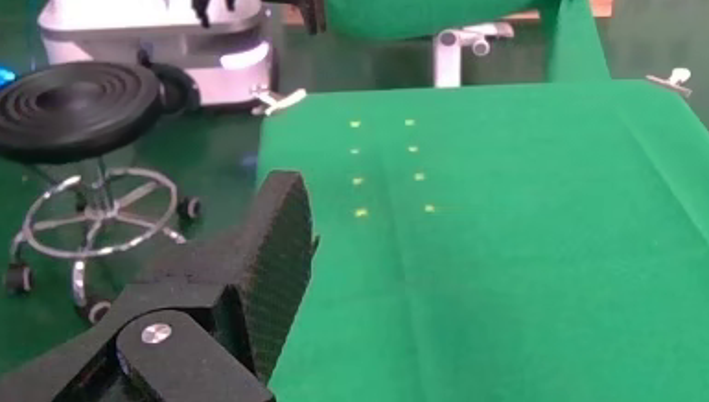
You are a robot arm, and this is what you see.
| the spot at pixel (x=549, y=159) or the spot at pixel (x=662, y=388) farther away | the spot at pixel (x=549, y=159) |
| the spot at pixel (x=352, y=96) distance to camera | 1141 mm |
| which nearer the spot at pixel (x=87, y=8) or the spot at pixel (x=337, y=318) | the spot at pixel (x=337, y=318) |
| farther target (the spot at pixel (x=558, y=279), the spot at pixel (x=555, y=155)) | the spot at pixel (x=555, y=155) |
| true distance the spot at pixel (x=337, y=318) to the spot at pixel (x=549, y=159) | 346 mm |
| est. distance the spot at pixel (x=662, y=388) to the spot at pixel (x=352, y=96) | 625 mm |
